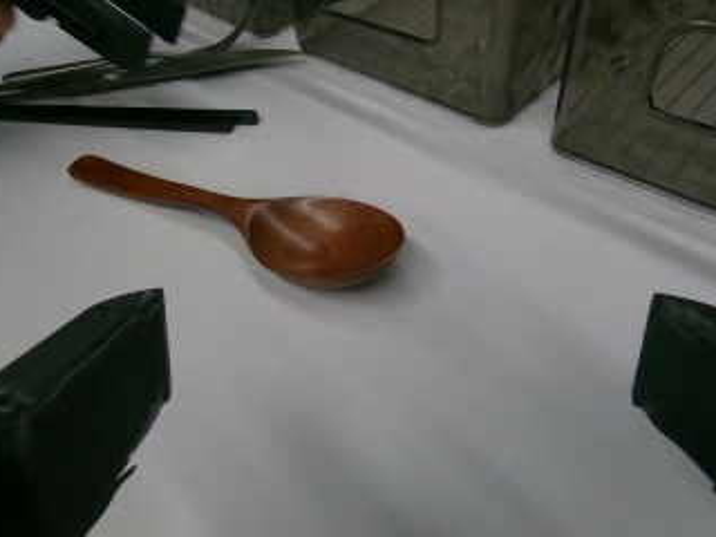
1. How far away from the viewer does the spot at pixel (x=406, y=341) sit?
15.6cm
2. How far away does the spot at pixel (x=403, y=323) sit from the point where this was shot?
16.0cm
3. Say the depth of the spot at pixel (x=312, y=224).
18.2cm
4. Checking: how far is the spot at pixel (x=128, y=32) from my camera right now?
21.4cm
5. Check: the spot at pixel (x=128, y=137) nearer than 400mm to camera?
yes
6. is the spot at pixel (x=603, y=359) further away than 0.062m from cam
yes
